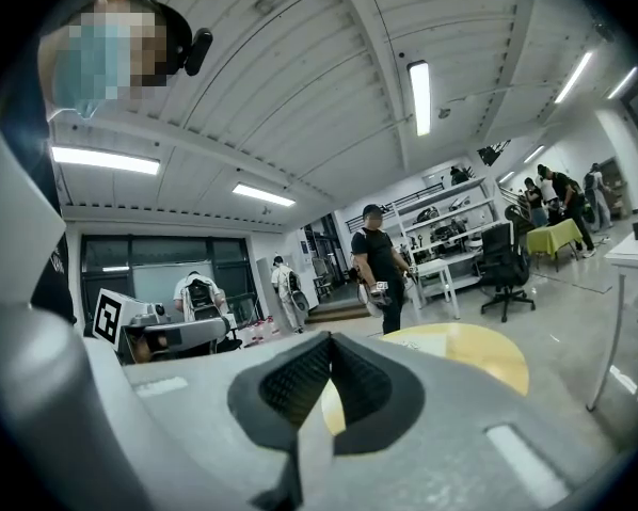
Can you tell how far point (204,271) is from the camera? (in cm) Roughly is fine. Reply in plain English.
The depth of point (204,271) is 330 centimetres.

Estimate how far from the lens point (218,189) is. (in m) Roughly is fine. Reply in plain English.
The range from the camera to point (218,189) is 2.46 metres.

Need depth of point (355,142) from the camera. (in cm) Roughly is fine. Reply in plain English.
Point (355,142) appears at a camera distance of 226 centimetres.

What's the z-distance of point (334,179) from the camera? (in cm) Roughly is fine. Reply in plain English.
Point (334,179) lies at roughly 326 centimetres from the camera.

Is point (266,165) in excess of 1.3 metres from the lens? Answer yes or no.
yes

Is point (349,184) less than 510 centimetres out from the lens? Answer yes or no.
yes

